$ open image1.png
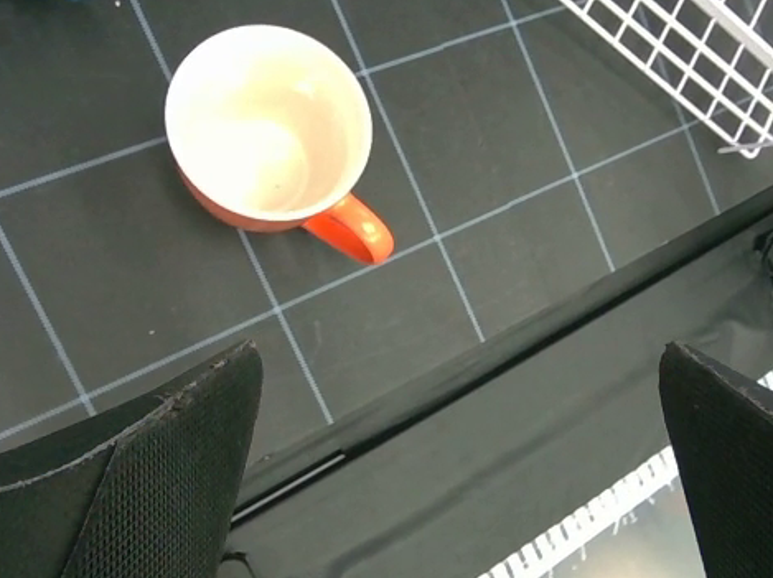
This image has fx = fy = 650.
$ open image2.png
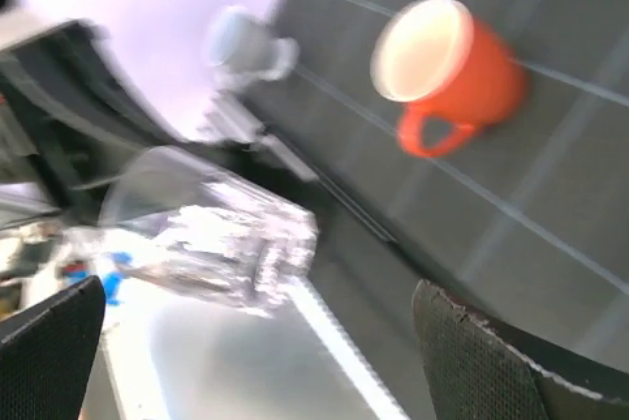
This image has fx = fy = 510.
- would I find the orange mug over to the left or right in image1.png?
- Left
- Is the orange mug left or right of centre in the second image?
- Right
